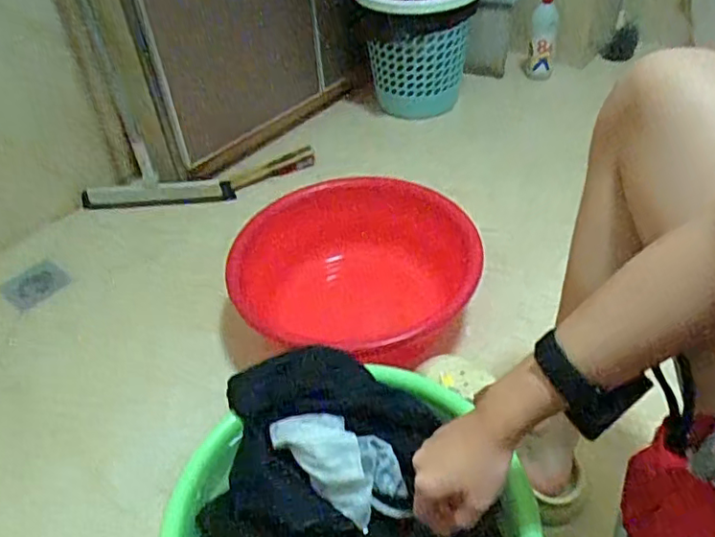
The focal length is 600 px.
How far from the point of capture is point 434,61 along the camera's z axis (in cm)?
127.5

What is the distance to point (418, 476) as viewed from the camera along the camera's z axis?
0.519m

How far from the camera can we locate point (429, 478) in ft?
1.667

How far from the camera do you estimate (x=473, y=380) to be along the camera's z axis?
77.2cm

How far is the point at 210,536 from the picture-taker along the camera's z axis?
0.584 metres

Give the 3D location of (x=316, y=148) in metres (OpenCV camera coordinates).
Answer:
(-0.084, -0.248, 1.234)

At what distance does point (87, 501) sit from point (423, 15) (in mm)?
981

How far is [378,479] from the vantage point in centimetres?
59.5

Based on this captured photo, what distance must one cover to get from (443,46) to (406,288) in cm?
60.8

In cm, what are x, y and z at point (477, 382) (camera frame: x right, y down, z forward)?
(15.4, 14.6, 76.9)

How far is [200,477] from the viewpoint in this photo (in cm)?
63.3

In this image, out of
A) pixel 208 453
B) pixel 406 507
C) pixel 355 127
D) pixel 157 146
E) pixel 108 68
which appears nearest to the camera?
pixel 406 507

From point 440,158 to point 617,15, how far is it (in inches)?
21.18

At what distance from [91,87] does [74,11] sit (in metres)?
0.143

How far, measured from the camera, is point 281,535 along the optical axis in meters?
0.587

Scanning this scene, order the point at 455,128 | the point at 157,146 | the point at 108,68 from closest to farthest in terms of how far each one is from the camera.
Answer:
the point at 108,68 < the point at 157,146 < the point at 455,128

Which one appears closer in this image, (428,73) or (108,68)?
(108,68)

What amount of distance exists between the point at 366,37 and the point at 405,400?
0.801 metres

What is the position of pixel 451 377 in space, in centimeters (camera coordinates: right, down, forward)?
(12.2, 14.1, 77.8)

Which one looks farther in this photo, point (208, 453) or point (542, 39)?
point (542, 39)

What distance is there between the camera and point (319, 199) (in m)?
0.955

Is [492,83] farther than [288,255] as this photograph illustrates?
Yes

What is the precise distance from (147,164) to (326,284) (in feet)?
1.663
